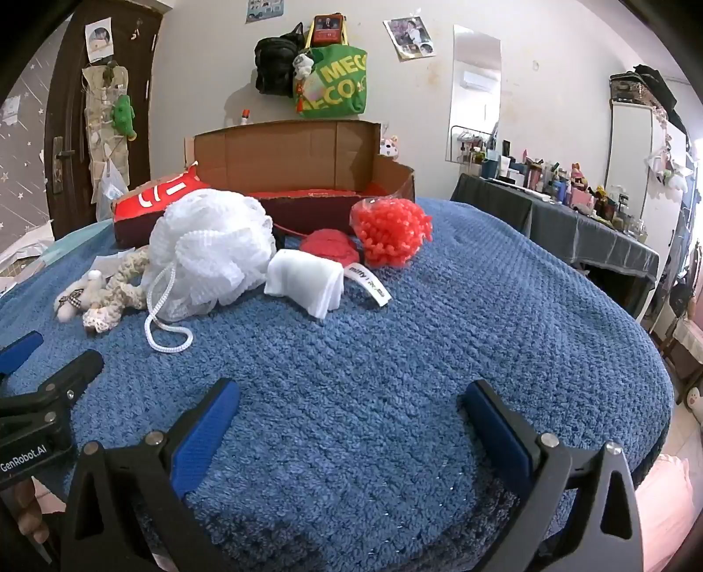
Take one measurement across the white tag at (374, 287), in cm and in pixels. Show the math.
Real size ≈ 3.4 cm
Edge pixels: (348, 265), (389, 300)
Size in pixels = √((389 − 348)² + (300 − 265)²) = 54 px
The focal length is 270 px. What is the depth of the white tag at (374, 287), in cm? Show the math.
Depth = focal length × real size ÷ size in pixels = 270 × 3.4 ÷ 54 = 17.0 cm
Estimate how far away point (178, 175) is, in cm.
35.4
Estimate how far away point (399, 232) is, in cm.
17.5
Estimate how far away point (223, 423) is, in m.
0.082
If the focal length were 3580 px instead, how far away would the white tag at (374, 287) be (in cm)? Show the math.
Depth = focal length × real size ÷ size in pixels = 3580 × 3.4 ÷ 54 = 225.4 cm
